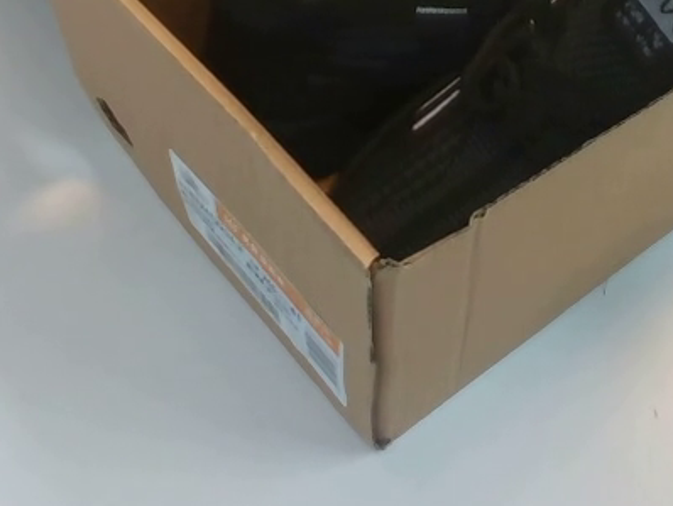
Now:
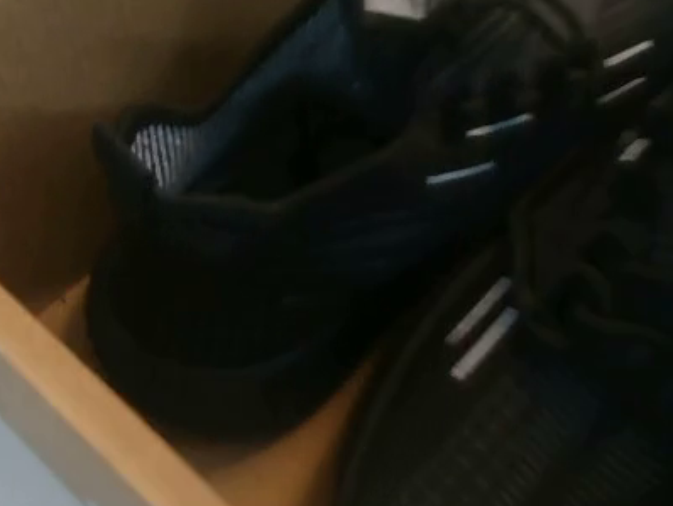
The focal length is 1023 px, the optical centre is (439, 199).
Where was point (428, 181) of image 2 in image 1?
[417, 10]
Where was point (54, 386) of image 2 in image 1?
[155, 34]
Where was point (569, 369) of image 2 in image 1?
[487, 128]
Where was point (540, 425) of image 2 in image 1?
[461, 157]
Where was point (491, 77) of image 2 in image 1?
out of view
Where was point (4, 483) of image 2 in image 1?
[117, 192]
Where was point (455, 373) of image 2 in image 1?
[414, 127]
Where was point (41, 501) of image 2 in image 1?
[139, 205]
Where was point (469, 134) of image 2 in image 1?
out of view
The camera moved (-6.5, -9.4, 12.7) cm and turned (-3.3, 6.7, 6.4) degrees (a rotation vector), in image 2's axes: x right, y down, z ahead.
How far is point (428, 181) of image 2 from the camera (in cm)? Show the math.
In image 1: (417, 10)
Lens distortion: small
Without the rotation = (417, 10) rotated by (3.3, -6.7, -6.4) degrees = (271, -43)
Disparity in y = -43 − 181 = -224 px
Pixels from centre = -43 − 199 = -242 px
Depth = (focal length × move down − pixels from centre × move ahead) / disparity = (1023 × (-9.4) − (-242) × 12.7) / (-224) = (-9616.2 − (-3073.4)) / (-224) = -6542.8 / (-224) = 29.2 cm
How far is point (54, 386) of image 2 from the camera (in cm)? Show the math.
In image 1: (155, 34)
Lens distortion: small
Without the rotation = (155, 34) rotated by (3.3, -6.7, -6.4) degrees = (-4, 6)
Disparity in y = 6 − 386 = -380 px
Pixels from centre = 6 − 199 = -193 px
Depth = (focal length × move down − pixels from centre × move ahead) / disparity = (1023 × (-9.4) − (-193) × 12.7) / (-380) = (-9616.2 − (-2451.1)) / (-380) = -7165.1 / (-380) = 18.9 cm
